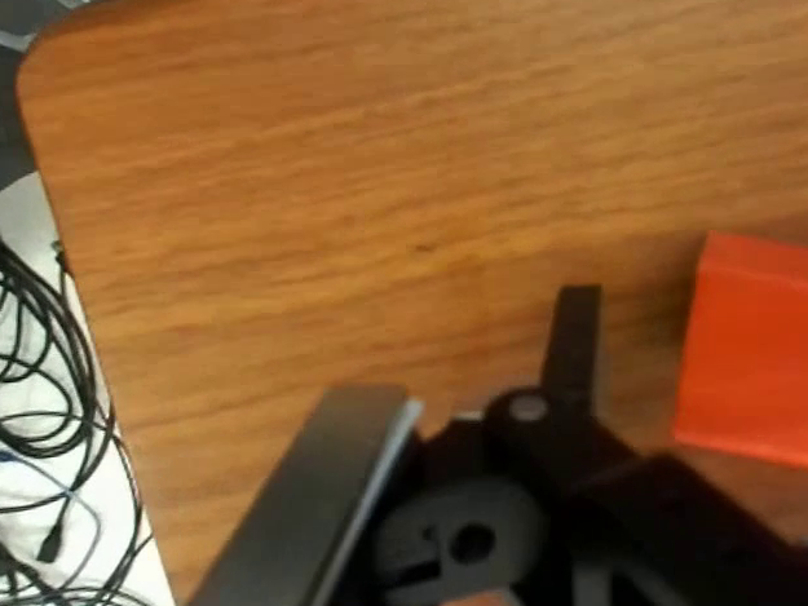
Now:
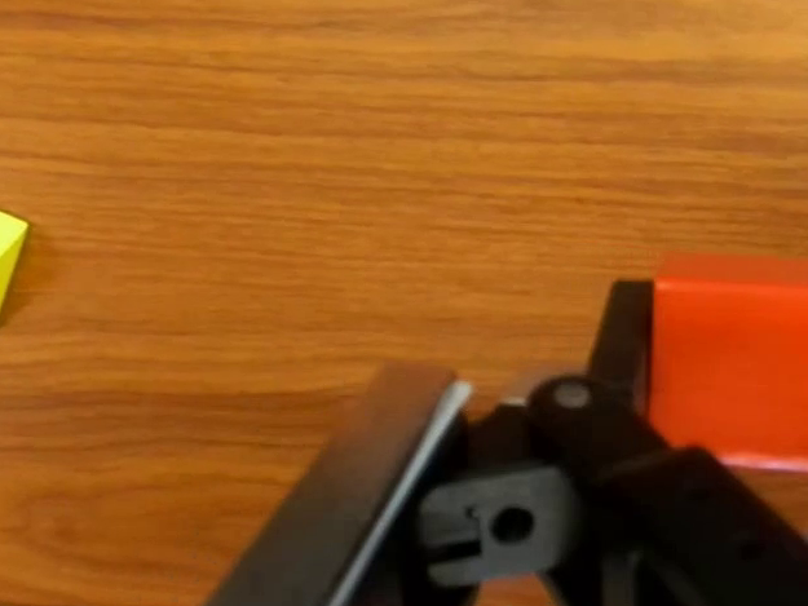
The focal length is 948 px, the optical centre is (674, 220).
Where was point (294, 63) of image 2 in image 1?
out of view
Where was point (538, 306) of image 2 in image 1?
out of view
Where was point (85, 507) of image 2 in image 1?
out of view
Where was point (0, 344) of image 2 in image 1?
out of view
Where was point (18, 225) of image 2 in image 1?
out of view
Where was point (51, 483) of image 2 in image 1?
out of view
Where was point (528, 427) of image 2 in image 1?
on the gripper
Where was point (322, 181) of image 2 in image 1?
out of view
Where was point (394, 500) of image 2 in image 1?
on the gripper
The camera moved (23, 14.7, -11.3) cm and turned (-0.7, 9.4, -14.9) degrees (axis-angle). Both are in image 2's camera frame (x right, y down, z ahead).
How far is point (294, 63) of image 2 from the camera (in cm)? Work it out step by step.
Match in image 1: out of view, so can't triangulate
Estimated depth ≈ 30.4 cm
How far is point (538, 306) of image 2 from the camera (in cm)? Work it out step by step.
Match in image 1: out of view, so can't triangulate
Estimated depth ≈ 31.8 cm
